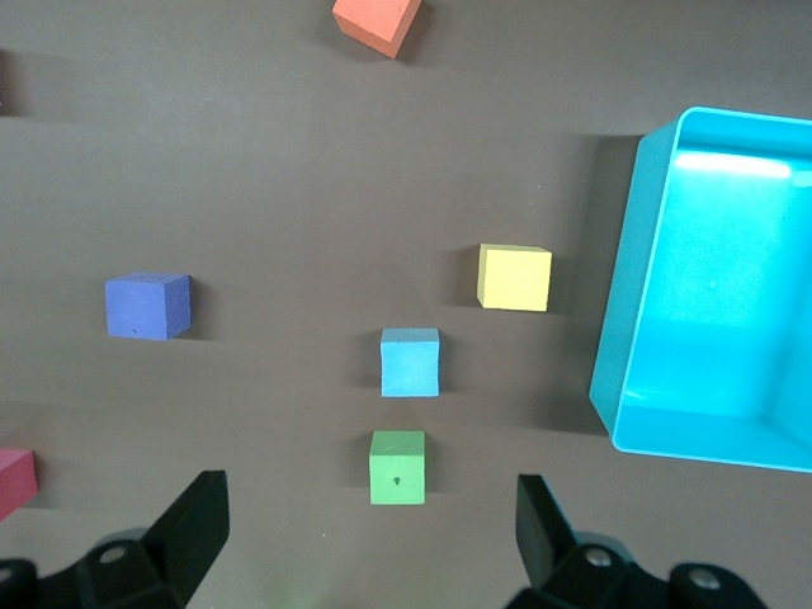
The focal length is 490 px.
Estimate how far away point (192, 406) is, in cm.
59.0
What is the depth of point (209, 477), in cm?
14.3
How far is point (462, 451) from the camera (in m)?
0.59
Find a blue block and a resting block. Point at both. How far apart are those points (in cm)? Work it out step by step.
Blue block: pixel (410, 349), depth ≈ 50.4 cm
Resting block: pixel (147, 303), depth ≈ 50.1 cm
Offset across the image ≈ 27.3 cm
Depth offset = 50.4 - 50.1 = 0.3 cm
Straight-line distance = √(offset across the image² + depth offset²) = √(27.3² + 0.3²) = 27.3 cm
